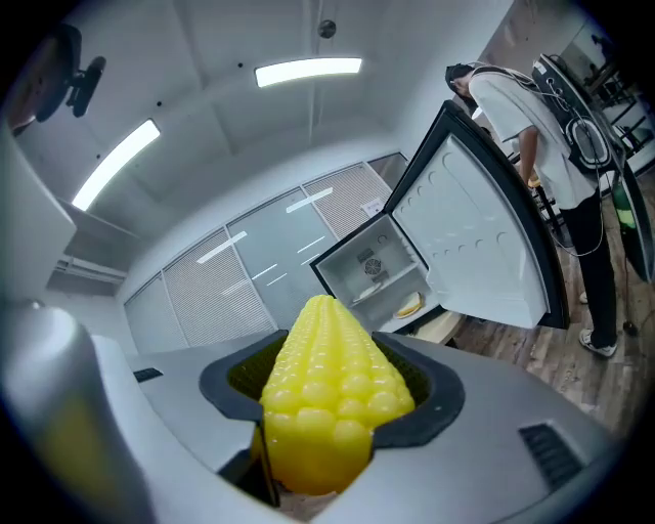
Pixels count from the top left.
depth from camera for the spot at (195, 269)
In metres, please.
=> That's 1.577 metres.
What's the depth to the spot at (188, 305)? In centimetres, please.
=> 146.5 centimetres from the camera.
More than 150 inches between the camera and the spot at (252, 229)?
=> No.
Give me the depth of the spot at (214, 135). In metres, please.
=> The camera is 1.603 metres from the spot at (214, 135).
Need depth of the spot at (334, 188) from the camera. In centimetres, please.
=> Around 201.7 centimetres.
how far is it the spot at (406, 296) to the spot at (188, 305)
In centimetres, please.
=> It's about 225.9 centimetres.
